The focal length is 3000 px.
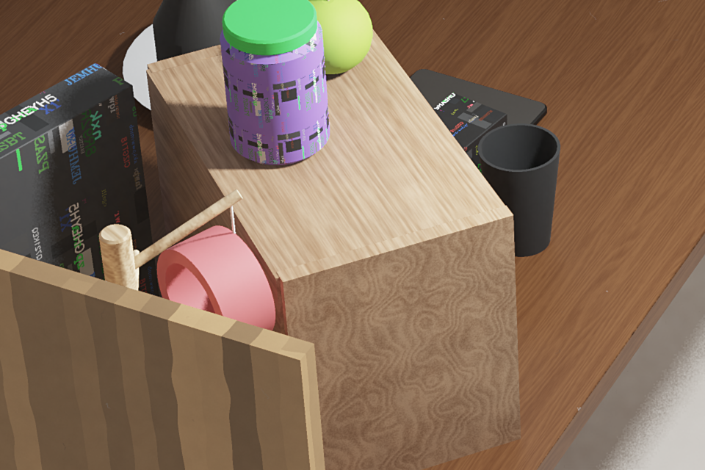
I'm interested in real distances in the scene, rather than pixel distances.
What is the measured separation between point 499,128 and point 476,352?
1.103 ft

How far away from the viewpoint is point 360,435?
257.1 cm

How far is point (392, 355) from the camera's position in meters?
2.533

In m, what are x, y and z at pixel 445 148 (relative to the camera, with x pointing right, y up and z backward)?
(0.080, 0.074, -2.577)

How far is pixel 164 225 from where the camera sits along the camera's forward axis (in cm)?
292.6

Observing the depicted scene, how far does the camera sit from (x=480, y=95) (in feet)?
10.024

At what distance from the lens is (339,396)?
8.322 feet

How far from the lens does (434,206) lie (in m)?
2.512

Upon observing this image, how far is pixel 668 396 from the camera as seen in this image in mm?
3711

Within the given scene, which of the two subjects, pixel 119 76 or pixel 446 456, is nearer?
pixel 446 456

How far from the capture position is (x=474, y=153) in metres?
2.897

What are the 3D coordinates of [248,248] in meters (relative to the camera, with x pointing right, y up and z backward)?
(-0.084, -0.011, -2.431)

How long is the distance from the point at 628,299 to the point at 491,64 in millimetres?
415

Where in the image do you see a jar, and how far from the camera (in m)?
[275,80], 2.511 m

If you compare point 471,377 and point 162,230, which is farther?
point 162,230

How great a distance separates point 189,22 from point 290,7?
23.8 centimetres

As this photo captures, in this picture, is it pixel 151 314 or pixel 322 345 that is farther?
pixel 322 345

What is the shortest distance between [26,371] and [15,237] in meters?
0.365
